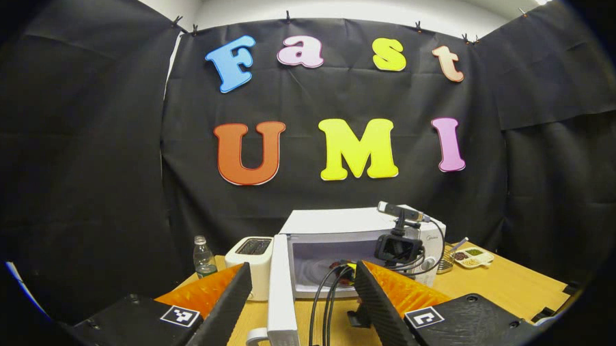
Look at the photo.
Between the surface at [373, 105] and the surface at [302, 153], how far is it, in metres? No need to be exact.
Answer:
Best guess: 0.41m.
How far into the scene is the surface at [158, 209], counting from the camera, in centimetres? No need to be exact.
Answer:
Somewhere near 82cm.
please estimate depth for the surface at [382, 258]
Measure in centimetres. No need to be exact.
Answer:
Roughly 30cm.
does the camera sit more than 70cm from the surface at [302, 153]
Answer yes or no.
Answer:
Yes
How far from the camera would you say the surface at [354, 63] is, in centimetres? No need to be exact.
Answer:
Depth: 93cm.
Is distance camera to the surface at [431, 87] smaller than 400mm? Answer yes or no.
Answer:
No
